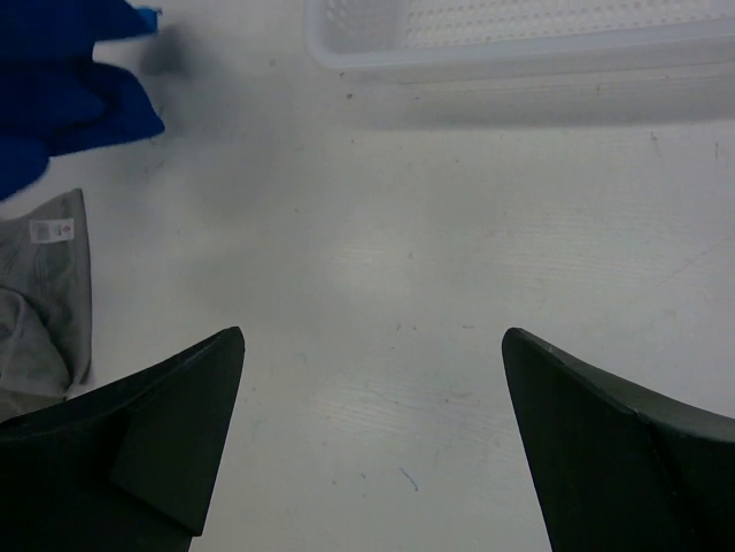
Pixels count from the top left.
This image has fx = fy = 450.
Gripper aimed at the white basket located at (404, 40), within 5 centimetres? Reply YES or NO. NO
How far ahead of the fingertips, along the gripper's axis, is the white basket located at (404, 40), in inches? 14.5 inches
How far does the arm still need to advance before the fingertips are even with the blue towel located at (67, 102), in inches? 11.4 inches
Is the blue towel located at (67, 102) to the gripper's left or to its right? left
